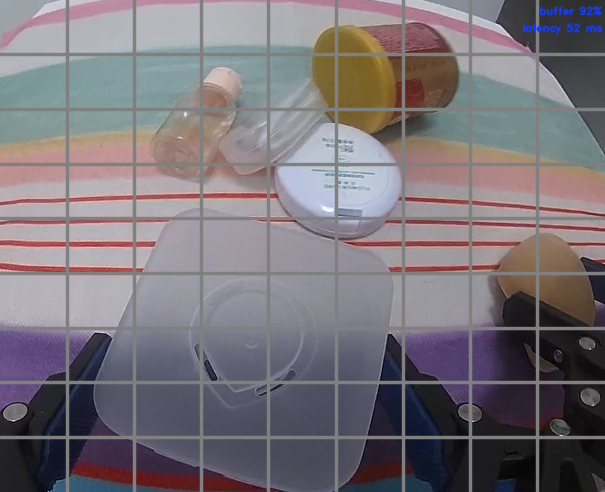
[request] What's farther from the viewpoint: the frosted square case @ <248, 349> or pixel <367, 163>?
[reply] pixel <367, 163>
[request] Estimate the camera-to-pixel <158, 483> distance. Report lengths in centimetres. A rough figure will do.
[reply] about 10 centimeters
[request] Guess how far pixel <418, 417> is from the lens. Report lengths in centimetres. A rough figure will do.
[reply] about 8 centimeters
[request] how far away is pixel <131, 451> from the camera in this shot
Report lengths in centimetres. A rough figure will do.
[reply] about 10 centimeters
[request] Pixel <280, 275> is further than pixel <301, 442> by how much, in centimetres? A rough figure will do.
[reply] about 2 centimeters
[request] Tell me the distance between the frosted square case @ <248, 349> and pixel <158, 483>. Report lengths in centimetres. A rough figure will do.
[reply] about 6 centimeters
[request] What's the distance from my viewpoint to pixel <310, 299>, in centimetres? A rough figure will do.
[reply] about 11 centimeters
